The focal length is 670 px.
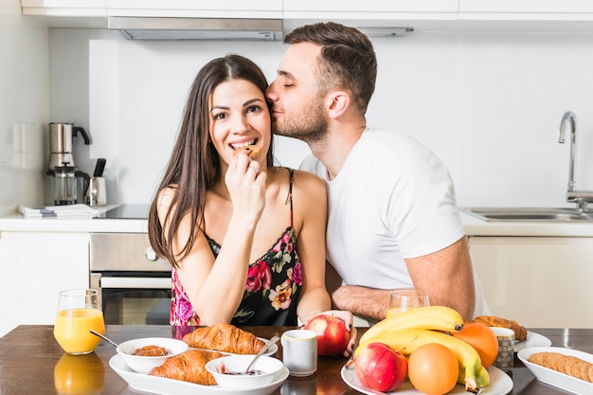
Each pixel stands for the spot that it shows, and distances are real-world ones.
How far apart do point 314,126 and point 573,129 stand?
1.62 meters

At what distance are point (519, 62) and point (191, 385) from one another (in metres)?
2.66

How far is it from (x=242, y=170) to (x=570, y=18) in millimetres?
1949

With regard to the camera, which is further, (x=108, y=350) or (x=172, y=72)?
(x=172, y=72)

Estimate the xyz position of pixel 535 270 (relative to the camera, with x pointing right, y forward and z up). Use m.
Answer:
(0.95, 2.65, -0.29)

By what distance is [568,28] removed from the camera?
3076 mm

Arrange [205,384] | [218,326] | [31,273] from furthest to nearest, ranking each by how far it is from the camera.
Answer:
[31,273] > [218,326] > [205,384]

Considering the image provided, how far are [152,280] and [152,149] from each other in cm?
84

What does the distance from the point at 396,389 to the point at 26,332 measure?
0.82 m

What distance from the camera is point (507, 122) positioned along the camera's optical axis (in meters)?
3.24

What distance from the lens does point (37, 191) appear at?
3.10m

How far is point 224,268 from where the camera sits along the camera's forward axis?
1.53 metres

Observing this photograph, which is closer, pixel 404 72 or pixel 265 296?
pixel 265 296

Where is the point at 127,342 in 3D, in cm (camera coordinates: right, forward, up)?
(-31, 121, -26)

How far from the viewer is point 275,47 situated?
10.5ft

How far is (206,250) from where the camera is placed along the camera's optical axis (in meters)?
1.66

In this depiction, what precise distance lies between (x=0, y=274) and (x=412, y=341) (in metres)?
2.06

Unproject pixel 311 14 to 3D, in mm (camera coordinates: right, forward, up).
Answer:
(62, 2828, 775)

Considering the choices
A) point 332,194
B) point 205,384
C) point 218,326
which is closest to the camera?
point 205,384

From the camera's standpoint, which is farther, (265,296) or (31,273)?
(31,273)

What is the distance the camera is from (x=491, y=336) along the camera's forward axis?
116 cm

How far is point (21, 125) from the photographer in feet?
9.55

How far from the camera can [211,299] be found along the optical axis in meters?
1.54
